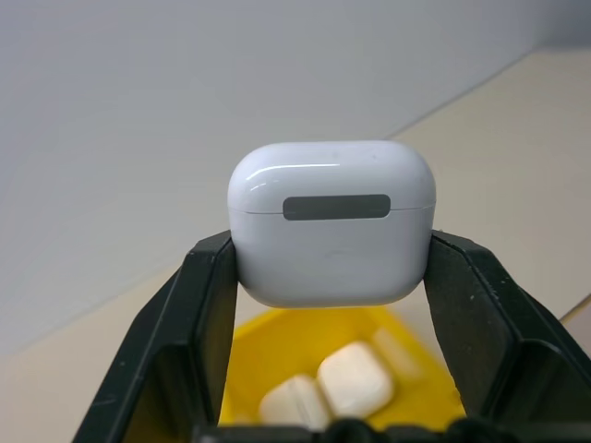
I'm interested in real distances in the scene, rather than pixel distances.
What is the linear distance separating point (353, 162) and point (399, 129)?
1.909 feet

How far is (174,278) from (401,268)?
0.052 meters

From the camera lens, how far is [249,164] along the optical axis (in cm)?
8.5

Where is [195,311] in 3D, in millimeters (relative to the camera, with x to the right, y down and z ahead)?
(-17, 15, 63)

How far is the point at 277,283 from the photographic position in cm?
9.0

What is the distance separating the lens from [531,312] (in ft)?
0.204

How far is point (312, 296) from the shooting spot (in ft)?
0.303

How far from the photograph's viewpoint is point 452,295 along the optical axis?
0.078m

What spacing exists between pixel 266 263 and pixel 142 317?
0.106 ft

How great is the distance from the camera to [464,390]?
72 millimetres

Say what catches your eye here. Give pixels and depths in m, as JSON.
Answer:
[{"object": "white case", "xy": [331, 222], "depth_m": 0.085}]

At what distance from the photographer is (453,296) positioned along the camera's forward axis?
0.254 ft

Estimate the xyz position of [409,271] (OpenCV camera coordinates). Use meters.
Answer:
(0.028, 0.012, 0.089)

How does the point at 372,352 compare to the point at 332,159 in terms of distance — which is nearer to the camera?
the point at 332,159

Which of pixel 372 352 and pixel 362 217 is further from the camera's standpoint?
pixel 372 352

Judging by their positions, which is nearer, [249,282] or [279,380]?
[249,282]

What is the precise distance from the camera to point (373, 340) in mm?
247
